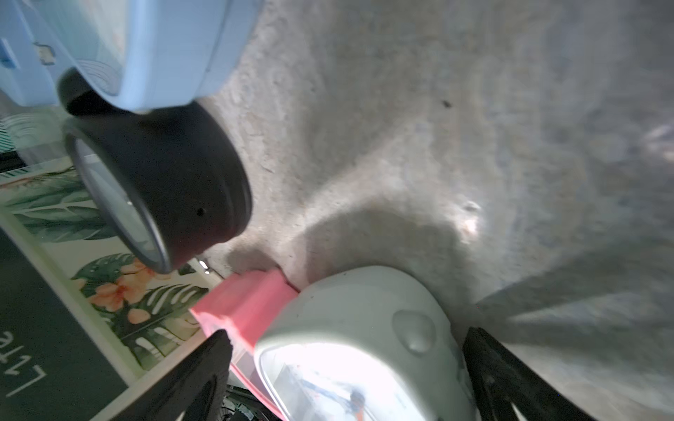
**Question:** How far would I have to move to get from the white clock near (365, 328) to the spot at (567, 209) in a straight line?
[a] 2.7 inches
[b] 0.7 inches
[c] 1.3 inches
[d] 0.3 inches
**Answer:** a

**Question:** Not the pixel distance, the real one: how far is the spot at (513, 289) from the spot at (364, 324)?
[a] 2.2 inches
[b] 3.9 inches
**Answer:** a

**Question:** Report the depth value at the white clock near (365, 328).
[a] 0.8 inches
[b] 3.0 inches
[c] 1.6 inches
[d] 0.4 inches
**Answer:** b

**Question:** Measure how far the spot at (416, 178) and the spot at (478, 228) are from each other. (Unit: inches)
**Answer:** 1.0 inches.

